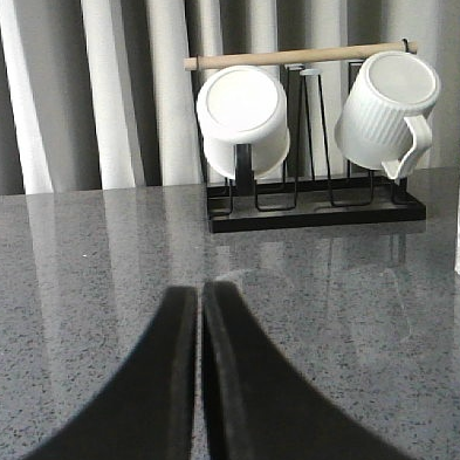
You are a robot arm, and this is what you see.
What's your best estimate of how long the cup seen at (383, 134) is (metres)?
Maybe 0.120 metres.

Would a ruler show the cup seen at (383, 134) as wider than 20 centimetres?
No

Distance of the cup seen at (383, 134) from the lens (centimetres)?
55.1 centimetres.

